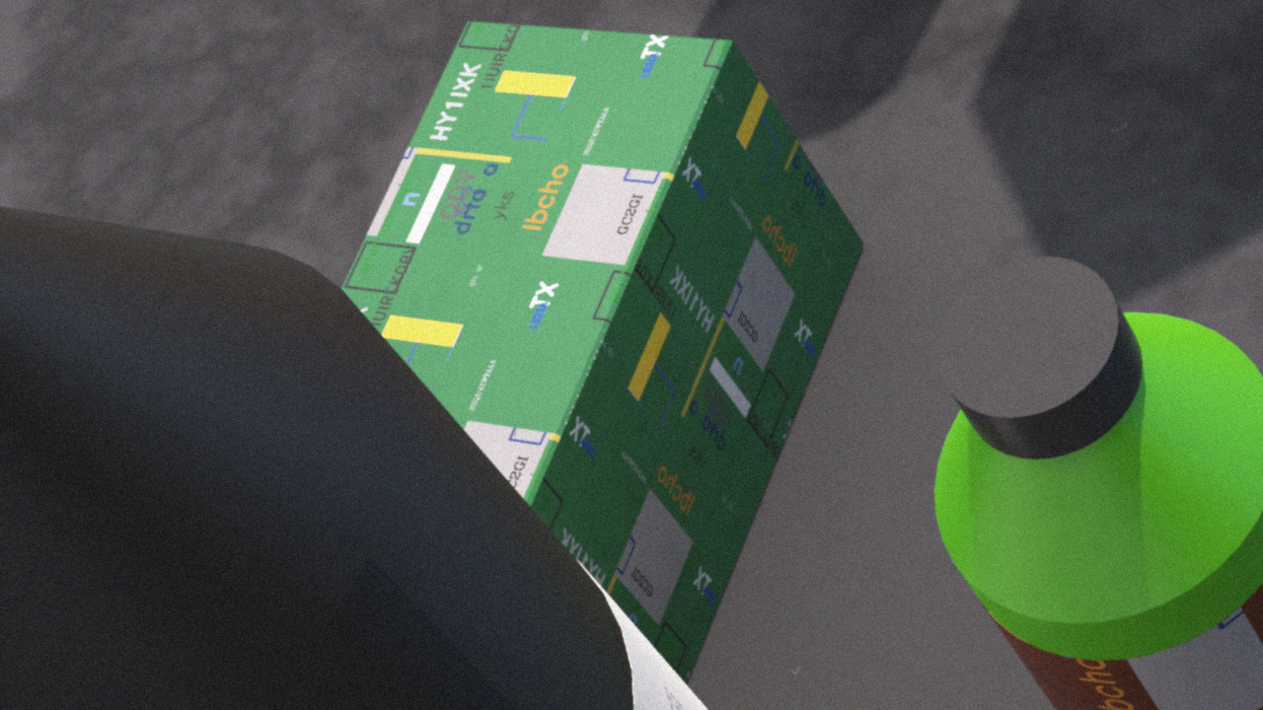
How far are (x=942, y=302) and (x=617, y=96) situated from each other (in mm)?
87

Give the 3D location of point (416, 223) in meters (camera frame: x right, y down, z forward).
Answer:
(-0.043, -0.027, 0.694)

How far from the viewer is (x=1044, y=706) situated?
0.663 meters

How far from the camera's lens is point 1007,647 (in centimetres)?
67.3

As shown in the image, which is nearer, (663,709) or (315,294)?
(315,294)

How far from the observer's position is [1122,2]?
29.50 inches

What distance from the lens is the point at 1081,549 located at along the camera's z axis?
554 millimetres

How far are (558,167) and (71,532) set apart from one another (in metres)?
0.273

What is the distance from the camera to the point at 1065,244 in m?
0.720

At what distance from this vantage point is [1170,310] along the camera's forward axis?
2.298 ft

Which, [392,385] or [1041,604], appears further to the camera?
[1041,604]

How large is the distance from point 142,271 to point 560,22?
15.20 inches

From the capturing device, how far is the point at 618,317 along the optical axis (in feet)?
2.173

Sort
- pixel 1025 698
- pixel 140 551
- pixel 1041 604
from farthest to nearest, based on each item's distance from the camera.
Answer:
pixel 1025 698, pixel 1041 604, pixel 140 551

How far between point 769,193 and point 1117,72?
8.8 cm

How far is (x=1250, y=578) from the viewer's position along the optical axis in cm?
56.3

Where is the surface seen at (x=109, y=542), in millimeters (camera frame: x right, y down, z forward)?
(-65, 23, 427)

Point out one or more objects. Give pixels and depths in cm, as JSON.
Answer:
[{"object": "bottle", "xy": [1105, 491], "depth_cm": 55.0}]
